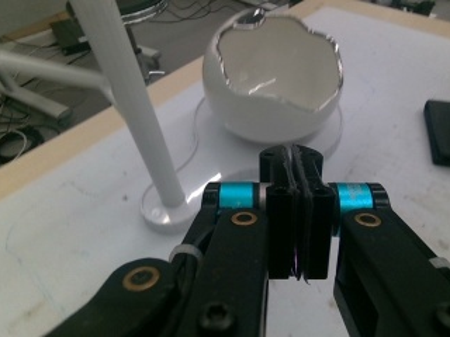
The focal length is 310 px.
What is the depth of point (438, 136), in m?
0.313
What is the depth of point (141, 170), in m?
0.311
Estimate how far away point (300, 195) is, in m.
0.087
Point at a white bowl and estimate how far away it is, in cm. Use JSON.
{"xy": [273, 65], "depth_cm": 32.9}
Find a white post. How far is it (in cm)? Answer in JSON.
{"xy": [100, 17], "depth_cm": 14.5}
